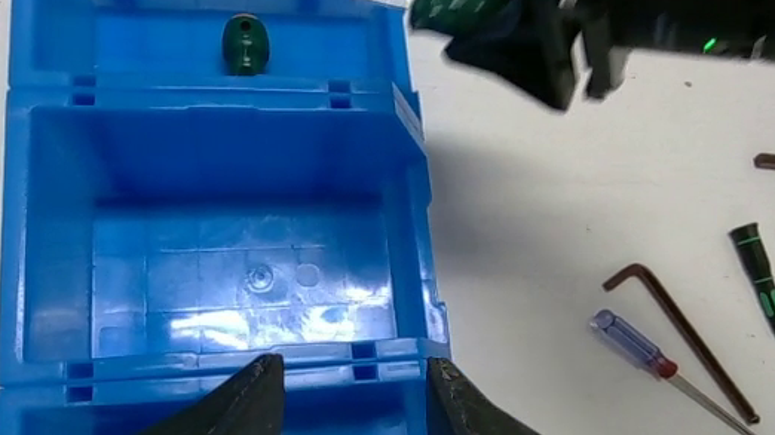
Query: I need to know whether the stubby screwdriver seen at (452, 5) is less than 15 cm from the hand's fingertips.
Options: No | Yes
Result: No
